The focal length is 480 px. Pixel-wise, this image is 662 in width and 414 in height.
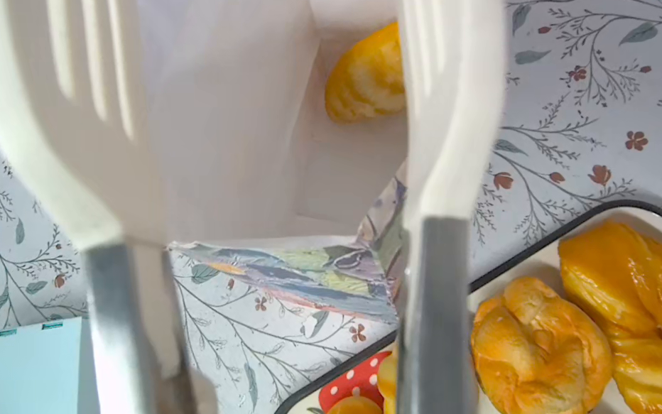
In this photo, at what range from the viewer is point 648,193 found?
0.393 m

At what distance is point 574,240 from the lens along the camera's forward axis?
365 mm

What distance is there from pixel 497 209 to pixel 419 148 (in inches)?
14.31

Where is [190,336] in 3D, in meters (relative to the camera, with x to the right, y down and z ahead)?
(-0.126, 0.106, 0.420)

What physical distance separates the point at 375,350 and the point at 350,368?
0.93 inches

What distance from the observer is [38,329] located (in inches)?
15.67

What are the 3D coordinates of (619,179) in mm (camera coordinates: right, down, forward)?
(231, -22, 399)

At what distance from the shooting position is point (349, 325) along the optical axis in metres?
0.403

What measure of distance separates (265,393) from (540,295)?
22.5 cm

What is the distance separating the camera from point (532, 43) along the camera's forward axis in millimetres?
439

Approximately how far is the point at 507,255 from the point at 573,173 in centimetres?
8.6

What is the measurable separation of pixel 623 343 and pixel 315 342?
219 millimetres

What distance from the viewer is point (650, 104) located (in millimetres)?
410

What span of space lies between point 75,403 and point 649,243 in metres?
0.447

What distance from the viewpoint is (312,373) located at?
397 millimetres

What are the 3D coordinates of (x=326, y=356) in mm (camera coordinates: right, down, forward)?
(-5, 114, 399)

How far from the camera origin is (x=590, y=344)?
1.074 ft

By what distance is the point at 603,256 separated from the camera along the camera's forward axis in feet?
1.143
